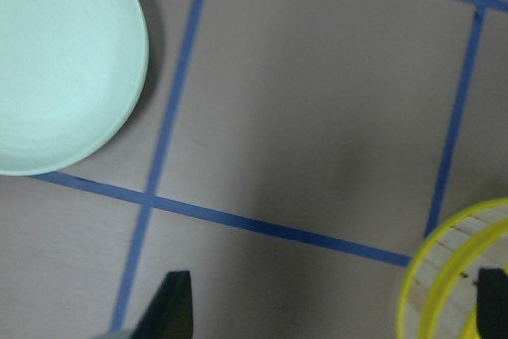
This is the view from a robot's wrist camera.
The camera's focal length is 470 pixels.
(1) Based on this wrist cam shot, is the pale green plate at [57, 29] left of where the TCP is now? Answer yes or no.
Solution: Yes
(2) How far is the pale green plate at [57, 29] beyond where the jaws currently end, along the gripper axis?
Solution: Looking down the gripper's axis, the fingertips are behind the pale green plate at [57, 29] by 246 mm.
